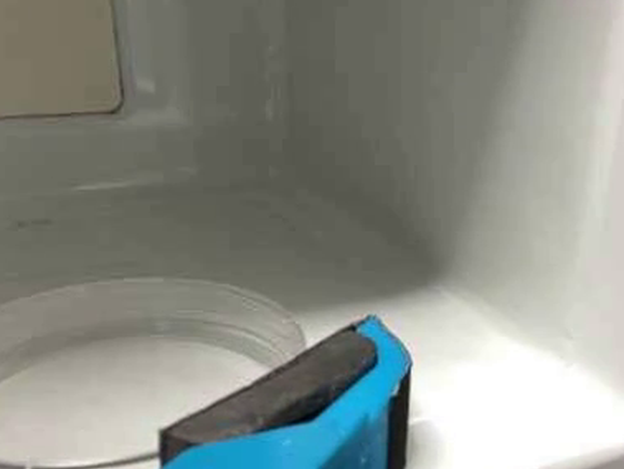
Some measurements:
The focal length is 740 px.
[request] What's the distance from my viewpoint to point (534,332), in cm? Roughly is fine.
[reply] Depth: 22 centimeters.
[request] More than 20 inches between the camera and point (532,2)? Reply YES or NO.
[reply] NO
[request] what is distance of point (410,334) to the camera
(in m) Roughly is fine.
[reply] The camera is 0.23 meters from point (410,334).
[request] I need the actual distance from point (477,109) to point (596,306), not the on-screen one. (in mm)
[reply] Around 74 millimeters, point to point.
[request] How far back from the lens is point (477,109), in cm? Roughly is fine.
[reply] It's about 24 centimeters away.
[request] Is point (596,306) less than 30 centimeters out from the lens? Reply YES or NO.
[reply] YES
